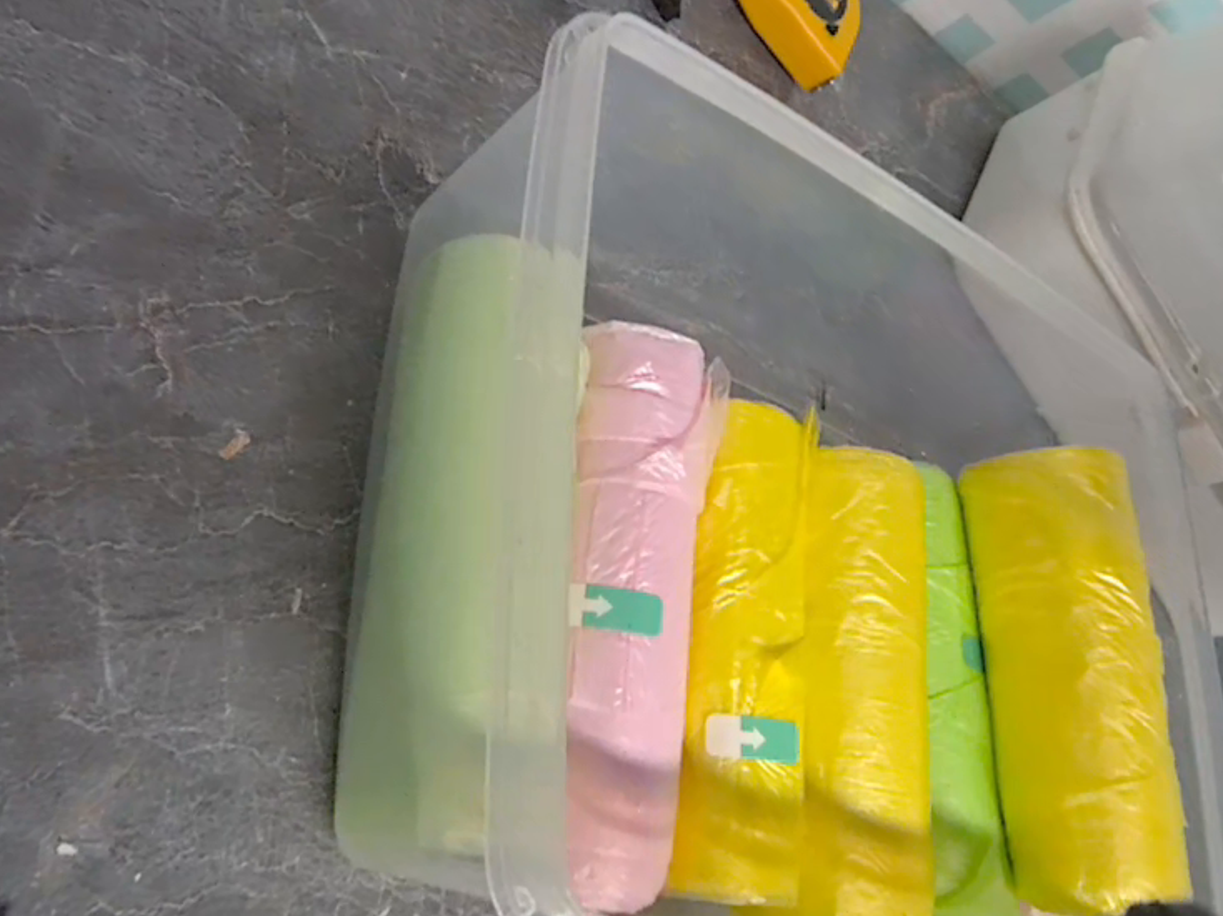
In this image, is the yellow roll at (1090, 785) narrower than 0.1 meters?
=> yes
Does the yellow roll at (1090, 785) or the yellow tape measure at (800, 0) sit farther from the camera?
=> the yellow tape measure
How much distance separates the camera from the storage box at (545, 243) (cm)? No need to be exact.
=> 24 centimeters
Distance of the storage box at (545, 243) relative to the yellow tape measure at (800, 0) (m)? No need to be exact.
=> 0.27 meters
